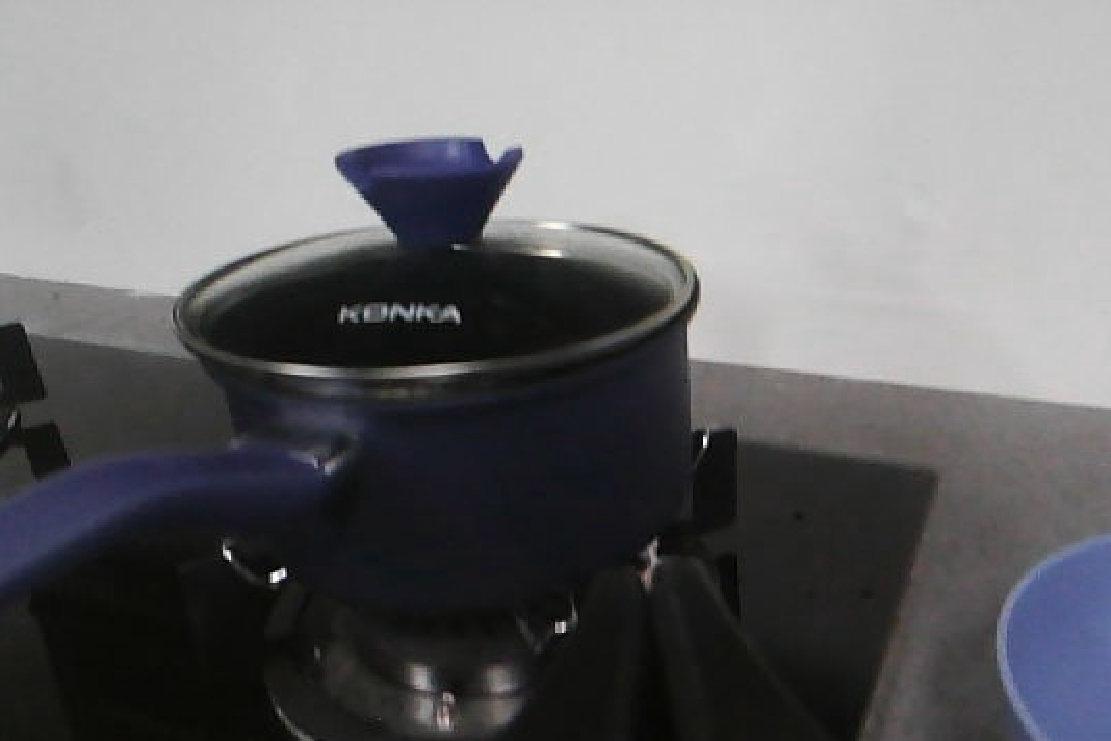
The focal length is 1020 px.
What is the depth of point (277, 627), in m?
0.396
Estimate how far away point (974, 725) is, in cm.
35.7
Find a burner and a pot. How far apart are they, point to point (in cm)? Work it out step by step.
Burner: pixel (400, 700), depth ≈ 36.6 cm
Pot: pixel (460, 398), depth ≈ 28.4 cm
Difference in the image plane ≈ 11.7 cm
Depth difference = 36.6 − 28.4 = 8.2 cm
Distance = √(difference in the image plane² + depth difference²) = √(11.7² + 8.2²) = 14.3 cm
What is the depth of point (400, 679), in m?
0.369
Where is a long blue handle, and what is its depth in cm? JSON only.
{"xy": [242, 488], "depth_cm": 26.0}
